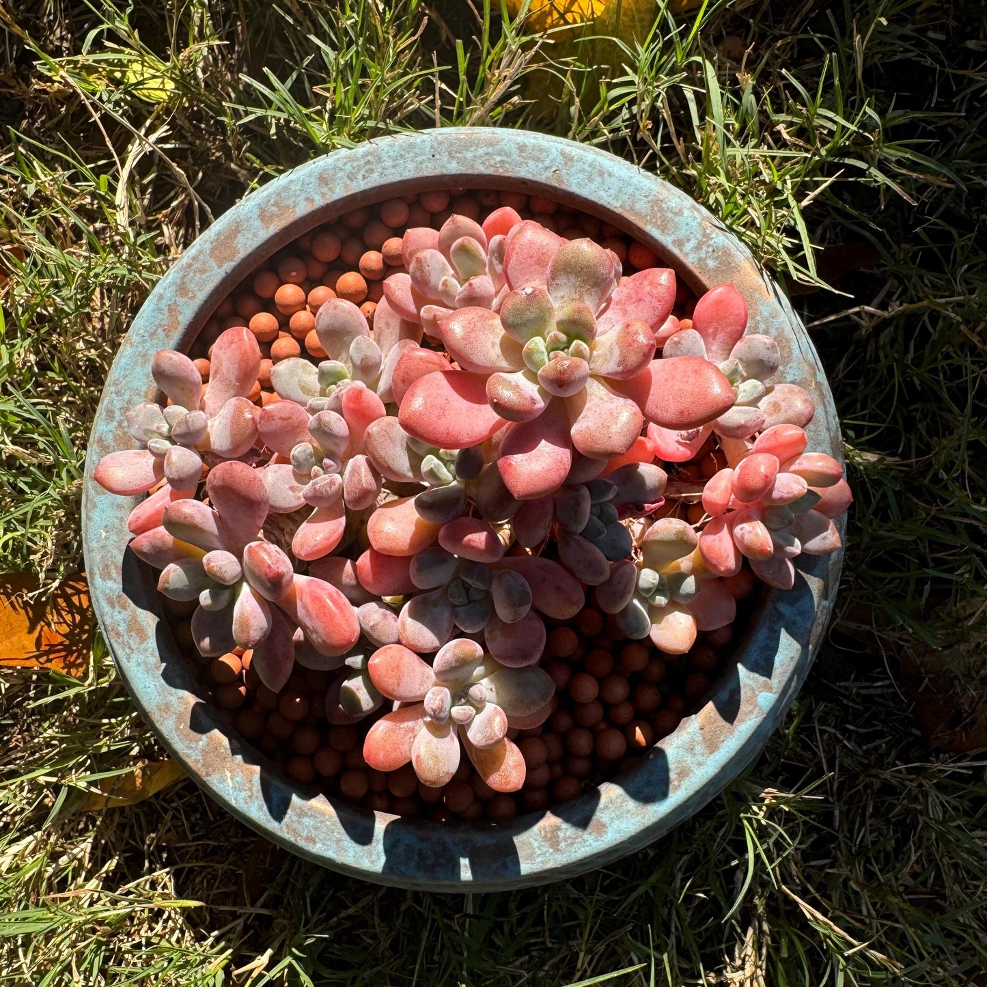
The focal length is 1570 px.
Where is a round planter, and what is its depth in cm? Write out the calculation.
Location: (385, 833)
Edge pixels: (414, 134), (492, 886)
Span in pixels = sqrt((492 - 414)^2 + (886 - 134)^2) = 756 px
Physical span ≈ 19.2 cm
Distance = focal length * physical span / span in pixels = 1570 * 19.2 / 756 = 39.9 cm
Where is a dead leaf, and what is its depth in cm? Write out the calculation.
Location: (132, 785)
Edge pixels: (77, 807), (181, 766)
Span in pixels = sqrt((181 - 77)^2 + (807 - 766)^2) = 112 px
Physical span ≈ 3.5 cm
Distance = focal length * physical span / span in pixels = 1570 * 3.5 / 112 = 49.1 cm
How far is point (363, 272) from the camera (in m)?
0.43
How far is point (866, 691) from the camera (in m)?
0.52
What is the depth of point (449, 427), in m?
0.33
